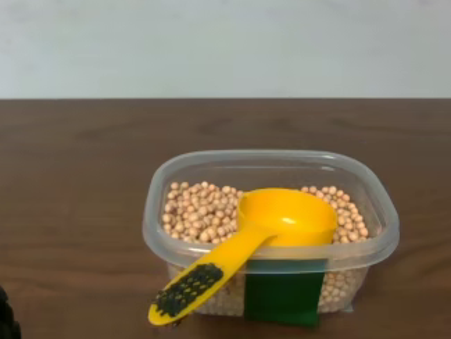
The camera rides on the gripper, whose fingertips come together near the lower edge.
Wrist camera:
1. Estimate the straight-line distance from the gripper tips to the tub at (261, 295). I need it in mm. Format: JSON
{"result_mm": 190}
